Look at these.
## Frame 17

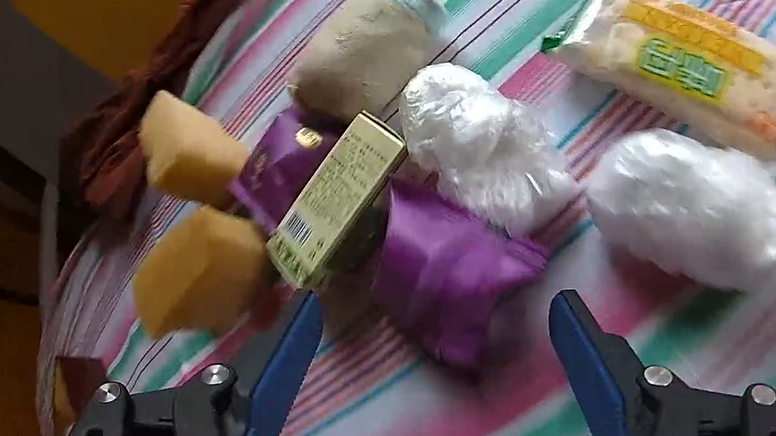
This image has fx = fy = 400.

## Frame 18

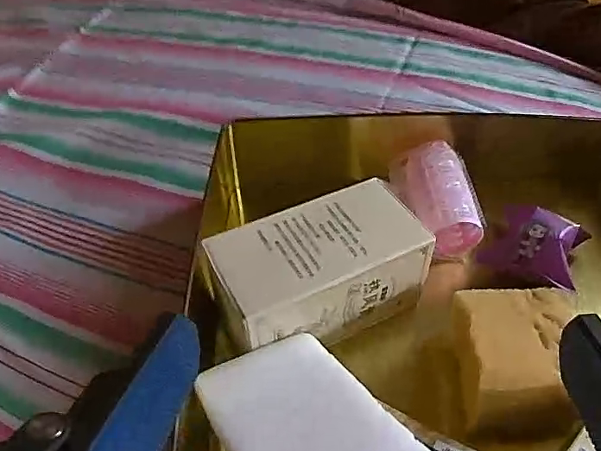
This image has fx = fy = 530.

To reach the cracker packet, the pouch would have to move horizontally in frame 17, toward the right.
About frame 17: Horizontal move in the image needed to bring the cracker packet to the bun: left.
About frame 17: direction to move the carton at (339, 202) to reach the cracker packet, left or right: right
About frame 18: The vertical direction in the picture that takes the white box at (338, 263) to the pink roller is up.
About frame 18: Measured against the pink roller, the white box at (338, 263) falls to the left in the image.
